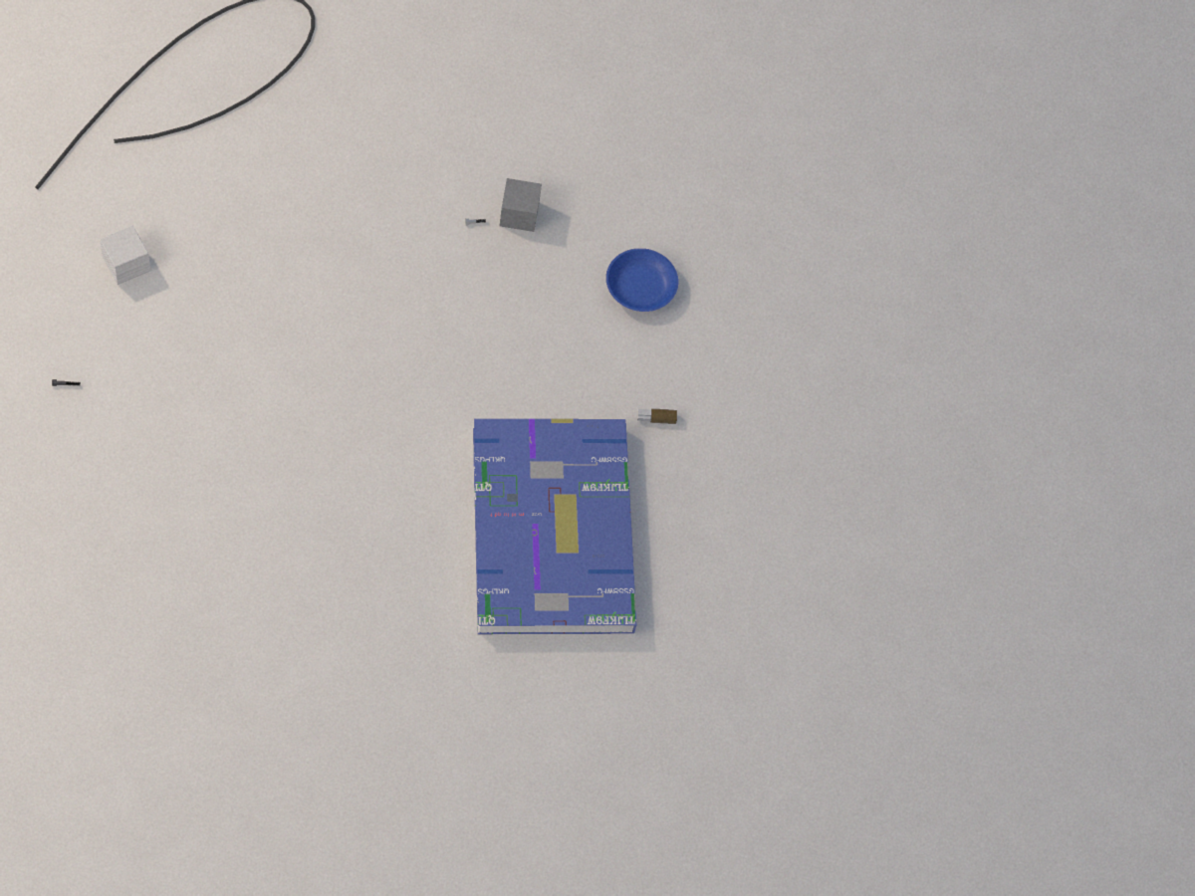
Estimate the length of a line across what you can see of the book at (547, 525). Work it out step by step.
Physical size: about 17.0 cm
Endpoints: (475, 527), (630, 524)
Size in pixels = sqrt((630 - 475)^2 + (527 - 524)^2) = 155 px
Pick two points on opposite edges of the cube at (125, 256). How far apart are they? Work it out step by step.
Physical size: about 5.4 cm
Endpoints: (115, 232), (134, 277)
Size in pixels = sqrt((134 - 115)^2 + (277 - 232)^2) = 49 px
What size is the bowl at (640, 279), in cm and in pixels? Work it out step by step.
Physical size: about 8.3 cm
Endpoints: (605, 279), (677, 279)
Size in pixels = 677 - 605 = 72 px
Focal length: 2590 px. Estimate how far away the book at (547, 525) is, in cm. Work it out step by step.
Distance from the camera = focal length * physical size / size in pixels = 2590 * 17.0 / 155 = 284.1 cm
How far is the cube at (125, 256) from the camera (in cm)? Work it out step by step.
Distance from the camera = focal length * physical size / size in pixels = 2590 * 5.4 / 49 = 285.4 cm
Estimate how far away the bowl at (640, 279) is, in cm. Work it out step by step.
Distance from the camera = focal length * physical size / size in pixels = 2590 * 8.3 / 72 = 298.6 cm
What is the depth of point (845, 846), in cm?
271.2
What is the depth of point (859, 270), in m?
3.027
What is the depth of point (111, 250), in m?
2.901
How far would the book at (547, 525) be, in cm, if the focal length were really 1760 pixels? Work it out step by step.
Distance from the camera = focal length * physical size / size in pixels = 1760 * 17.0 / 155 = 193.0 cm
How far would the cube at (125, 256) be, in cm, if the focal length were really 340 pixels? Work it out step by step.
Distance from the camera = focal length * physical size / size in pixels = 340 * 5.4 / 49 = 37.5 cm
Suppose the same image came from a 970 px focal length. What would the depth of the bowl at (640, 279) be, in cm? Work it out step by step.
Distance from the camera = focal length * physical size / size in pixels = 970 * 8.3 / 72 = 111.8 cm
